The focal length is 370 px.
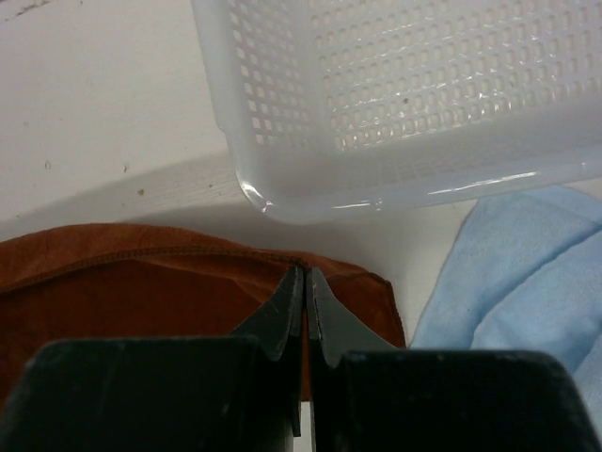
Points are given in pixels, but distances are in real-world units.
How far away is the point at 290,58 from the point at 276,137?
0.075m

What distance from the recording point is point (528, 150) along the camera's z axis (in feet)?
0.660

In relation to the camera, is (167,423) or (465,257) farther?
(465,257)

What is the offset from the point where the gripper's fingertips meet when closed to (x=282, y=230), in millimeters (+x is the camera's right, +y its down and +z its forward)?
(-21, -19, 171)

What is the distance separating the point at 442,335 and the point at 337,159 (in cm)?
16.5

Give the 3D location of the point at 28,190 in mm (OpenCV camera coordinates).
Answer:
(-285, -42, 373)

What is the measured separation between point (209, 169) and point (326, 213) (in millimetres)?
164

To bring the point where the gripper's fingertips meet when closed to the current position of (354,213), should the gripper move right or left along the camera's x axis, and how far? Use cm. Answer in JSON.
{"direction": "right", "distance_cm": 2.6}

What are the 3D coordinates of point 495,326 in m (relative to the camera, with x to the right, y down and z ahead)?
(0.140, 0.071, 0.275)

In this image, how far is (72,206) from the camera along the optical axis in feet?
1.193

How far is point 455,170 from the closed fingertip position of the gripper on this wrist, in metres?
0.106

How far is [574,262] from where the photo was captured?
0.878 feet

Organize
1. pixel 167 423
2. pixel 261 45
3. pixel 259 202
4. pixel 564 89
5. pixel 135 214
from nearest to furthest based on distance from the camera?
pixel 167 423 < pixel 259 202 < pixel 261 45 < pixel 564 89 < pixel 135 214

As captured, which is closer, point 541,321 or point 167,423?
point 167,423

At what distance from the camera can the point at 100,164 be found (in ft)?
1.150

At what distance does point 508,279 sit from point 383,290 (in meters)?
0.095

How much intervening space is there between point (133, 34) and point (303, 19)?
158mm

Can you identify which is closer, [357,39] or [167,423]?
[167,423]

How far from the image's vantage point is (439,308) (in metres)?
0.296

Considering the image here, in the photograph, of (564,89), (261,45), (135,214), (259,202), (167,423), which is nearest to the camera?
(167,423)

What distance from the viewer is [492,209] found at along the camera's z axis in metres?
0.282

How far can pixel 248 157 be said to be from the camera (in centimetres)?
21.1

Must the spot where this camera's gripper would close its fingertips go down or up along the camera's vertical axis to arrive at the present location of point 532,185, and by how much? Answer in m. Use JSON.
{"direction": "up", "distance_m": 0.041}

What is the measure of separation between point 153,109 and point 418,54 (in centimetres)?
23.0

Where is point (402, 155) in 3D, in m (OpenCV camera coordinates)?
(0.069, -0.056, 0.273)

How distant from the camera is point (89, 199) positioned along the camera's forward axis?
35.8cm

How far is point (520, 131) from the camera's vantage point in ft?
0.832
